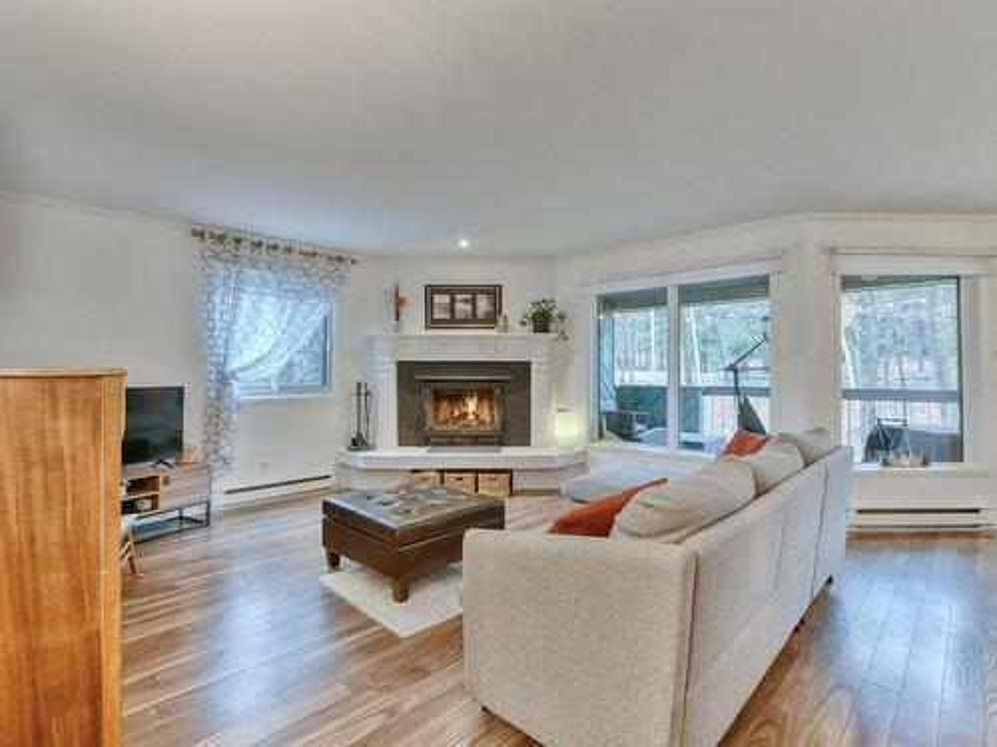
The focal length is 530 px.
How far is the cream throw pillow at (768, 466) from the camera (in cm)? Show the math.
Edges: (754, 481), (801, 453)
True span ≈ 24.4 cm
Apparent span = sqrt((801 - 754)^2 + (481 - 453)^2) = 55 px
Distance from the camera = focal length * true span / apparent span = 530 * 24.4 / 55 = 235.1 cm
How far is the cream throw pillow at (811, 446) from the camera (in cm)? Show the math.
Edges: (776, 436), (839, 447)
True span ≈ 34.5 cm
Apparent span = sqrt((839 - 776)^2 + (447 - 436)^2) = 64 px
Distance from the camera = focal length * true span / apparent span = 530 * 34.5 / 64 = 285.7 cm
